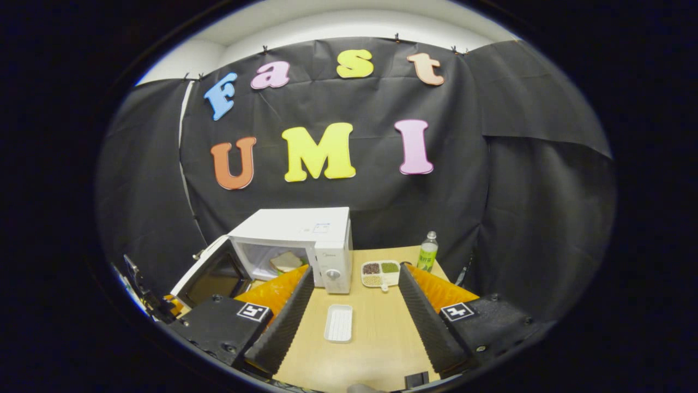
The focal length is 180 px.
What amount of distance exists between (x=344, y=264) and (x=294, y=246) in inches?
6.28

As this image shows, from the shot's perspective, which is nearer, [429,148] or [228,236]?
[228,236]

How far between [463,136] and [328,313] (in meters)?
1.055

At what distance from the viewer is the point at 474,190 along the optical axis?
784 mm

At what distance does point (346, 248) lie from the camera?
1.636ft

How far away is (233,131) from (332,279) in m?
0.967

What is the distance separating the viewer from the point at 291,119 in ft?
2.443

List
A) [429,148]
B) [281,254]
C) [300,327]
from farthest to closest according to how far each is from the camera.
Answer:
[429,148], [281,254], [300,327]

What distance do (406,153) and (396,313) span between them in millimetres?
754

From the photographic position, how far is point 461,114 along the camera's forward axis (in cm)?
67.5

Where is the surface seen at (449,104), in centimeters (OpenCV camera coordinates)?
(50.7, -56.6, 66.0)

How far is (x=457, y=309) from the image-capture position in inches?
2.42

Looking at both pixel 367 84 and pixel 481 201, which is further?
pixel 481 201

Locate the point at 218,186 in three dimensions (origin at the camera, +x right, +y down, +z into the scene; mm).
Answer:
(-807, -101, 826)

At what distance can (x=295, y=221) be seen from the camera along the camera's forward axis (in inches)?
24.42

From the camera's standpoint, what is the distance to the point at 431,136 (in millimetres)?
733

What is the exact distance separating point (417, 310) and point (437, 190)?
0.846 meters

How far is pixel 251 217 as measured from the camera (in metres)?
0.686

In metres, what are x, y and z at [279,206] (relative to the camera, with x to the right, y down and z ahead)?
(-0.382, 0.030, 0.870)

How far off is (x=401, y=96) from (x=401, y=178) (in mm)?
476

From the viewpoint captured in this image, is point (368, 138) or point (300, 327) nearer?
point (300, 327)

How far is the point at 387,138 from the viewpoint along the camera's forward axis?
0.769 metres

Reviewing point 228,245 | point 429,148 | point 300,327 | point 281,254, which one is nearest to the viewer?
point 300,327
